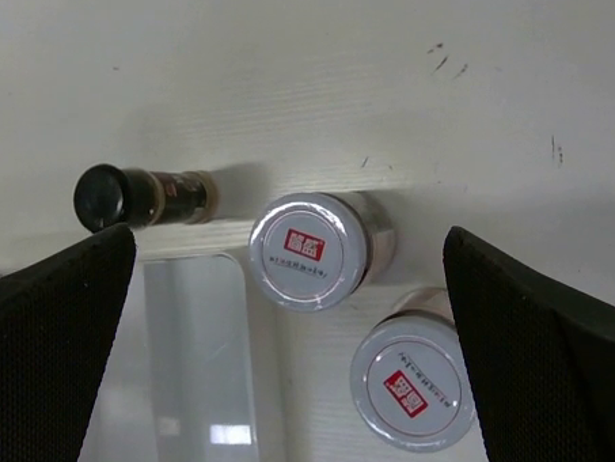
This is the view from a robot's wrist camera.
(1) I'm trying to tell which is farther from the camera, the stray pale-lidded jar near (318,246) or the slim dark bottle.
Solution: slim dark bottle
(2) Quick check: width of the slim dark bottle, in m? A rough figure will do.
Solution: 0.03
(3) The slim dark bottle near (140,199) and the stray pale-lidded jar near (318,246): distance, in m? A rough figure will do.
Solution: 0.11
